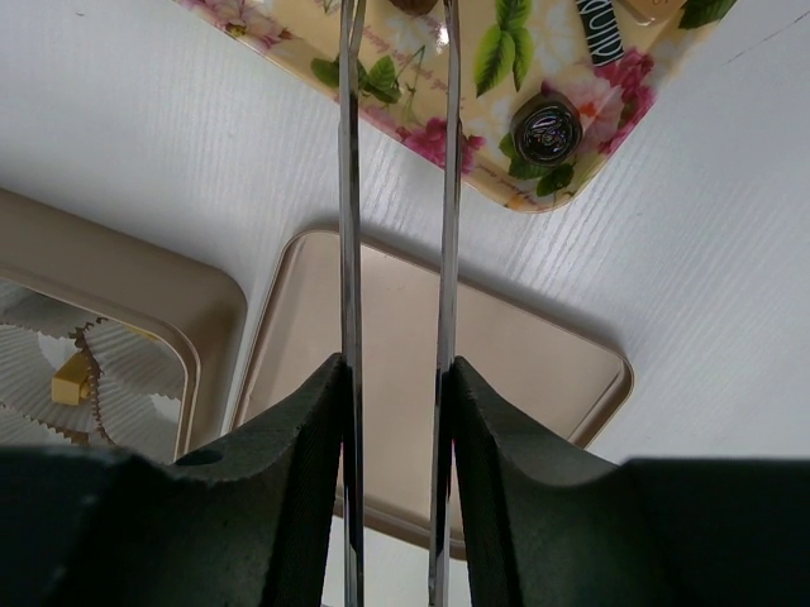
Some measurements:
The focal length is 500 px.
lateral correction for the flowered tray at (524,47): right
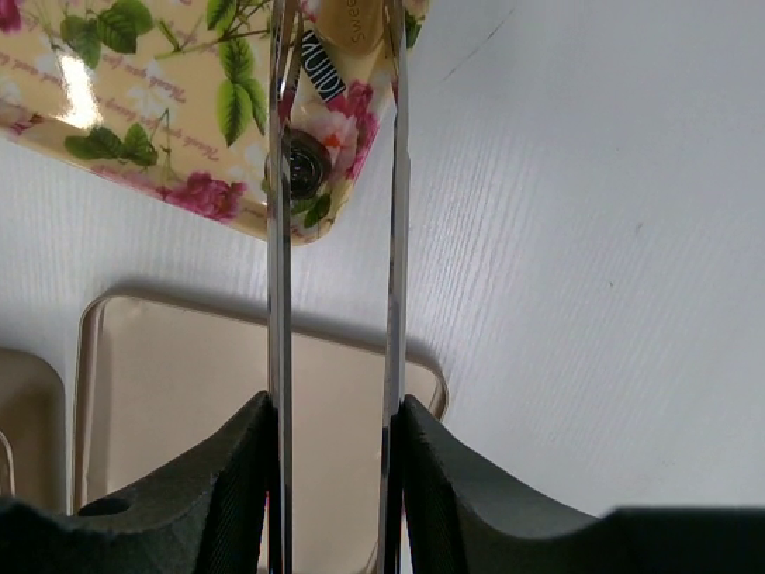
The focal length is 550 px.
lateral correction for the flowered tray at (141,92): left
